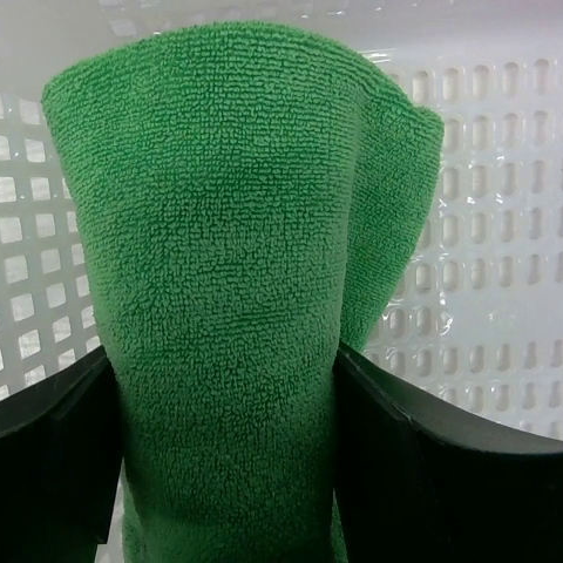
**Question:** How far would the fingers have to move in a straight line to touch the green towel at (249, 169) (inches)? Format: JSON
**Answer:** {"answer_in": 2.8}

